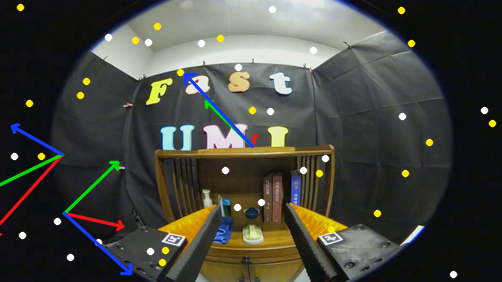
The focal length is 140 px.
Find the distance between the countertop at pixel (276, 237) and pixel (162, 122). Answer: Around 120.8 cm.
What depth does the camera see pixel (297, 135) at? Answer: Estimated at 105.4 cm.
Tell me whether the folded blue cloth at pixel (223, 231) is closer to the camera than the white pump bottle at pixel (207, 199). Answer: yes
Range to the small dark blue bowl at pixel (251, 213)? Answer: The small dark blue bowl at pixel (251, 213) sits about 56.3 cm away.
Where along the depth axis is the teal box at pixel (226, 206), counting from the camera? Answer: I'd say 55.2 cm.
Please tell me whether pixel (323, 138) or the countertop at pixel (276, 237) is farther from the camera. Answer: Pixel (323, 138) is the more distant one.
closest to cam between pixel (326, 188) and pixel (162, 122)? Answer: Pixel (326, 188) is closest.
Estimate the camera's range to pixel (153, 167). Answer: That's 94.2 cm.
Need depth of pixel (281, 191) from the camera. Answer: Roughly 51.8 cm from the viewpoint.
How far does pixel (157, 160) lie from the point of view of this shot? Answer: The depth is 36.0 cm.
